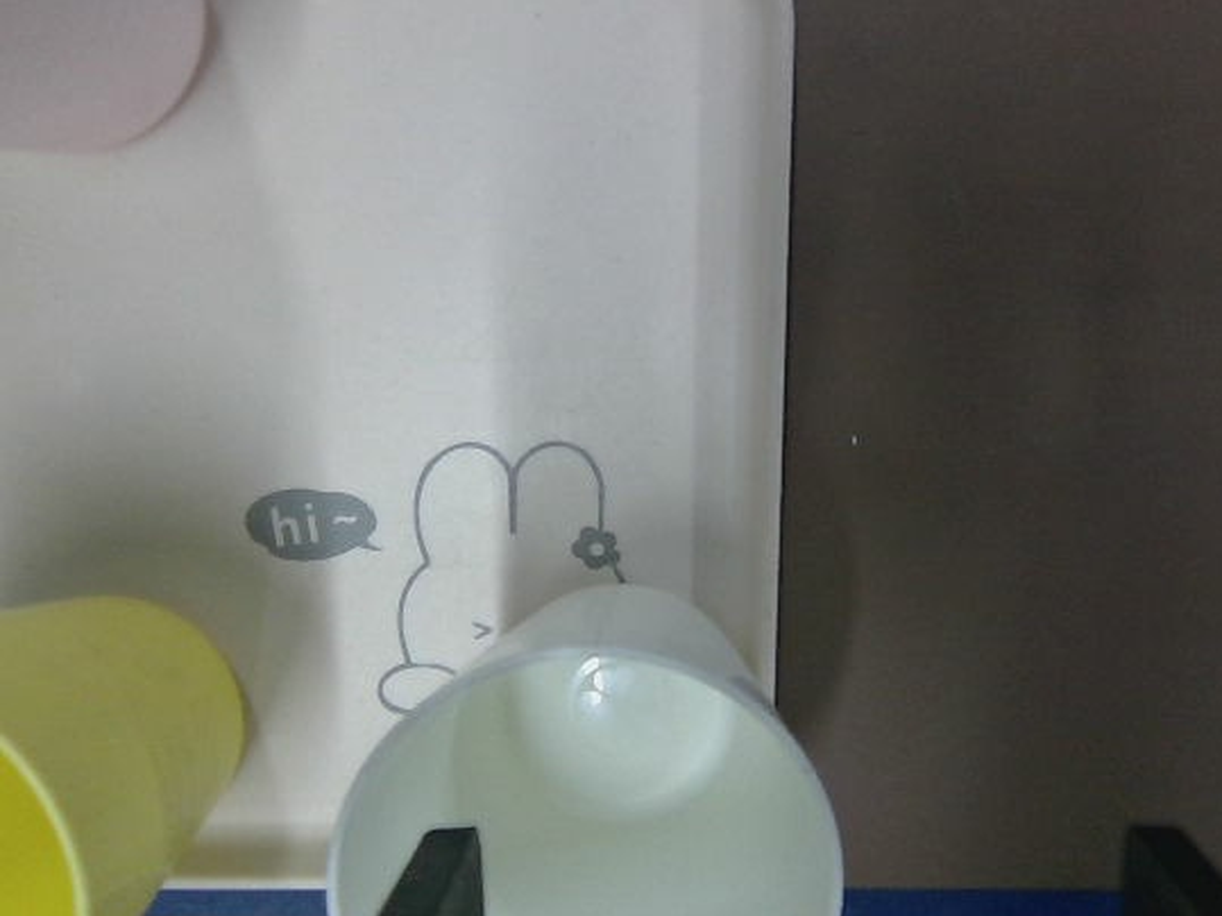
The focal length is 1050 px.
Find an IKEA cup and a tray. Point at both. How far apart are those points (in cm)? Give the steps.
IKEA cup: pixel (642, 796), depth ≈ 24.3 cm
Tray: pixel (395, 352), depth ≈ 22.9 cm
Difference across the image ≈ 11.4 cm
Depth difference = 24.3 - 22.9 = 1.4 cm
Straight-line distance = sqrt(difference across the image^2 + depth difference^2) = sqrt(11.4^2 + 1.4^2) = 11.5 cm
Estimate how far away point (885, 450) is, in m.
0.237
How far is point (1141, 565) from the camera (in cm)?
24.3
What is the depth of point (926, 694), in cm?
24.4
